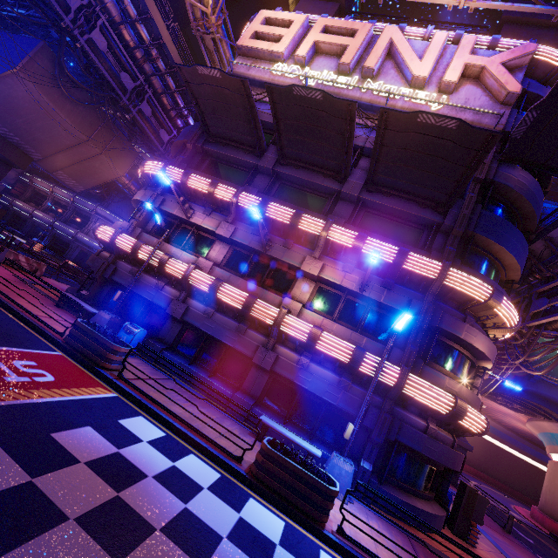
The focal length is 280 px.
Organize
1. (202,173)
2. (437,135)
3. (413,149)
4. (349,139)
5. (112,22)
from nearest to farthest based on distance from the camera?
(437,135), (413,149), (349,139), (202,173), (112,22)

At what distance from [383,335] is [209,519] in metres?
9.46

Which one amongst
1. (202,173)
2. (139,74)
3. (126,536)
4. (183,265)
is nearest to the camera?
(126,536)

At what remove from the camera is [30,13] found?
30.4 m

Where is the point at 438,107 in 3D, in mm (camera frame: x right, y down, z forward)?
(7815, -8415, 13703)

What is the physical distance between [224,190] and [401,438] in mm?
13558

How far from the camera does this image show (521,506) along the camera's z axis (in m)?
45.2

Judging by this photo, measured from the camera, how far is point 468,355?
12031mm

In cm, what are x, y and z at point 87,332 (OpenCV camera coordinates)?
(-647, 181, 944)

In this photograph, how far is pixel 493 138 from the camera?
926 cm

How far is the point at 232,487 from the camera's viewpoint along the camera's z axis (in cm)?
671

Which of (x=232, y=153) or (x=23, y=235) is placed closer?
(x=232, y=153)

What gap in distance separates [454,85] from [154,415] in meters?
18.7

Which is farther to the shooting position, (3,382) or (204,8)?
(204,8)

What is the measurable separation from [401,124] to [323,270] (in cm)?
654

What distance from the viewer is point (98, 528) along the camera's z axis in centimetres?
394

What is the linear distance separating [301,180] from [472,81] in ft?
31.8

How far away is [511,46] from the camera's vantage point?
577 inches

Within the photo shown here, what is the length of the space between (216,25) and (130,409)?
2966cm

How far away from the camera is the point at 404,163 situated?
39.7 feet

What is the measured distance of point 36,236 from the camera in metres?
41.5

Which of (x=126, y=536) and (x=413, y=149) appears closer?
(x=126, y=536)

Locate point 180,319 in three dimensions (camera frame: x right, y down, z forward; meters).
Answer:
(-4.76, 1.95, 13.41)
